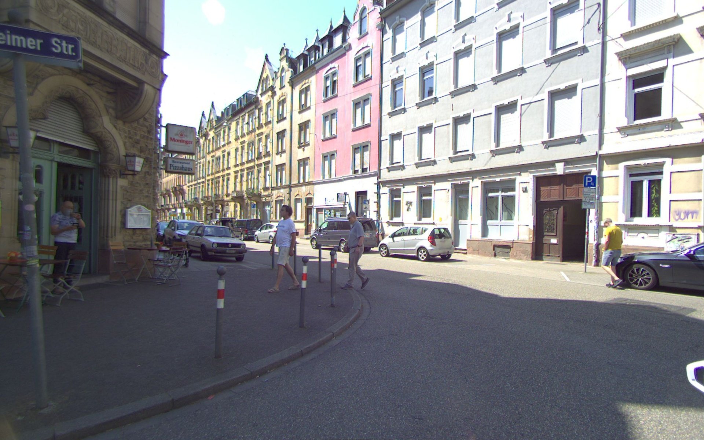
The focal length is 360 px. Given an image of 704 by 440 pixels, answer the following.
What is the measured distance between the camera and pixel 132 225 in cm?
905

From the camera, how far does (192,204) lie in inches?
2636

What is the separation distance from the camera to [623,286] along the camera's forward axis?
9.59 m

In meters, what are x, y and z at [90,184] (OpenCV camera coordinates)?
(-6.07, -0.83, 8.31)

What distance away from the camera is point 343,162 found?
28.5 m

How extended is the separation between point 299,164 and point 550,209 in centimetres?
2376

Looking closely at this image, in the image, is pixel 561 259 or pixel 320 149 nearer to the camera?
pixel 561 259

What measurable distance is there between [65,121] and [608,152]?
17.5 metres

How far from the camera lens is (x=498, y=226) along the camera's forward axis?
59.9 ft

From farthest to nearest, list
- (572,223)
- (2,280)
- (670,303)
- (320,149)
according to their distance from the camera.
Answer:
(320,149) → (572,223) → (670,303) → (2,280)

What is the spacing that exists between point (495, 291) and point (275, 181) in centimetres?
3311

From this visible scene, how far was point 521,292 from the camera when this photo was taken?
8049 mm

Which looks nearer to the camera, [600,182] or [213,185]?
[600,182]

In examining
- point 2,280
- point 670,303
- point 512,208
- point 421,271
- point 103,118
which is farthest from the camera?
point 512,208

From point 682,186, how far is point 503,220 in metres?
6.83

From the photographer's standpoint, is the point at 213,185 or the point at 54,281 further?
the point at 213,185

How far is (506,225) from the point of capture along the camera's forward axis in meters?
17.9

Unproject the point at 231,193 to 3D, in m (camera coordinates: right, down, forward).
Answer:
(-15.90, -3.59, 46.59)

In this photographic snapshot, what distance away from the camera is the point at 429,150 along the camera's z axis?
21.6 m

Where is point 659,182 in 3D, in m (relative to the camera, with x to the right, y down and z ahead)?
(11.00, -1.40, 13.02)

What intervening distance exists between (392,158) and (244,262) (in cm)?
1441

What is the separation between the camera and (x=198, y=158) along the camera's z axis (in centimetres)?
6344

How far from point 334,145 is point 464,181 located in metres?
13.3
